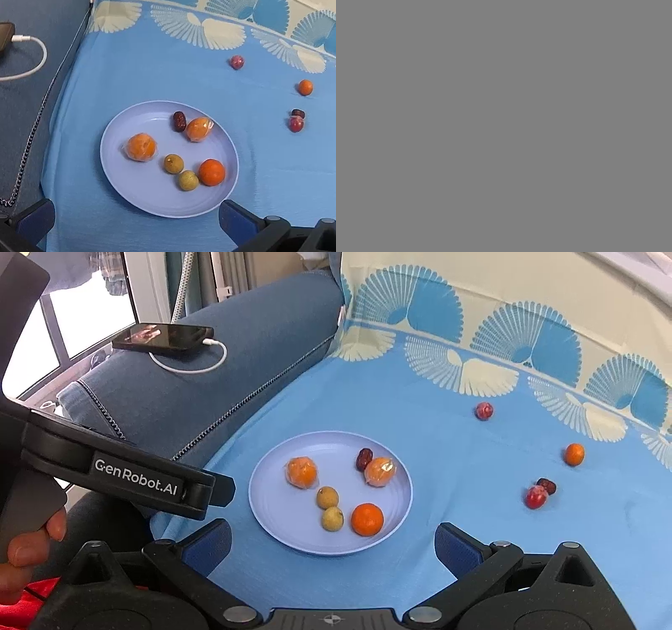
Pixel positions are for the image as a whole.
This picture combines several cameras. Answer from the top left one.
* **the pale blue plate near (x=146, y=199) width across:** 7.7 in.
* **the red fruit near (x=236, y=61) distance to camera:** 20.0 in.
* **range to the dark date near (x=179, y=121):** 15.2 in.
